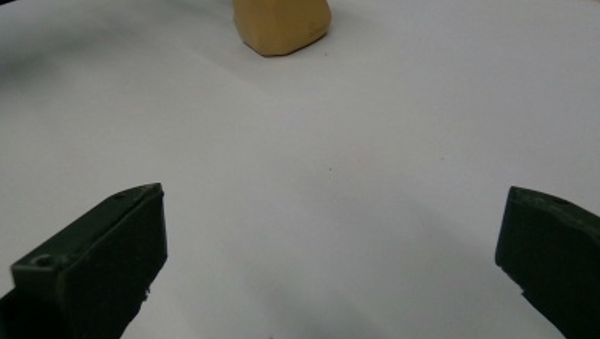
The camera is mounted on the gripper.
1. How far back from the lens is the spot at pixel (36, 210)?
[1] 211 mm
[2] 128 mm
[1] 211 mm
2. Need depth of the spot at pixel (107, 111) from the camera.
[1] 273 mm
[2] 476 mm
[1] 273 mm
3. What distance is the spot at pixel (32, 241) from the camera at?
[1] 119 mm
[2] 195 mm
[2] 195 mm
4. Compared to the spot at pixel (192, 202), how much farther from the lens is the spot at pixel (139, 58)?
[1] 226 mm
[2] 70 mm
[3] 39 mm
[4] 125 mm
[4] 125 mm
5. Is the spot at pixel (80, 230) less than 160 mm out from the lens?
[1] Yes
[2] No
[1] Yes
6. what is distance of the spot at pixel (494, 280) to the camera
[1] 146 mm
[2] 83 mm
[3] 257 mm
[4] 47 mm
[1] 146 mm
